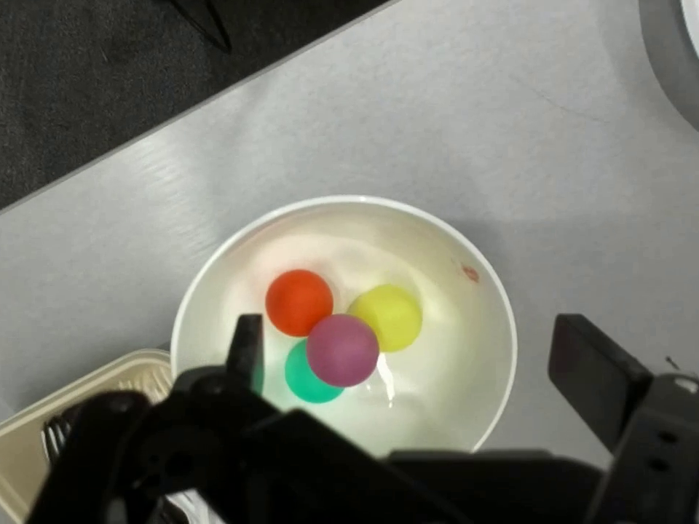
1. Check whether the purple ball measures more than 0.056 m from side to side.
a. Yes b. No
b
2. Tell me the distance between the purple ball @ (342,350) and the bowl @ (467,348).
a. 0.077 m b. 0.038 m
a
